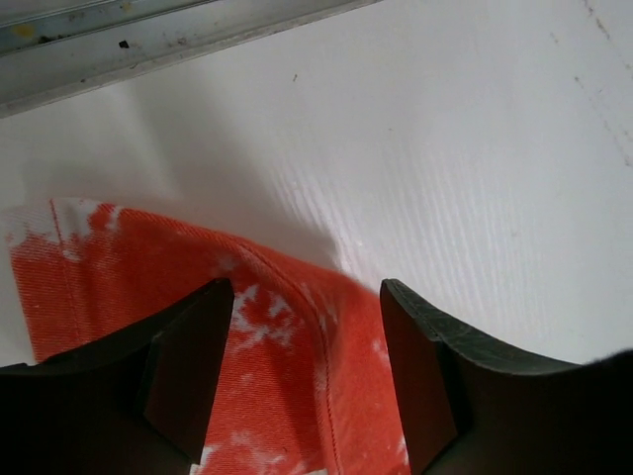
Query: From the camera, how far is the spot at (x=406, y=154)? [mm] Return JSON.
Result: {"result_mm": 172}
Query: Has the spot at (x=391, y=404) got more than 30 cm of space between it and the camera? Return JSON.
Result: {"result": false}
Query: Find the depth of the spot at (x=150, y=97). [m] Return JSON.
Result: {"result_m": 0.131}
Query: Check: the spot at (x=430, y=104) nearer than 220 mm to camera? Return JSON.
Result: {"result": true}
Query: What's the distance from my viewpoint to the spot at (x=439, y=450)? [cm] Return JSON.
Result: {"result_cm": 8.1}
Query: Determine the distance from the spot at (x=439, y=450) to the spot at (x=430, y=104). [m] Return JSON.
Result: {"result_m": 0.140}
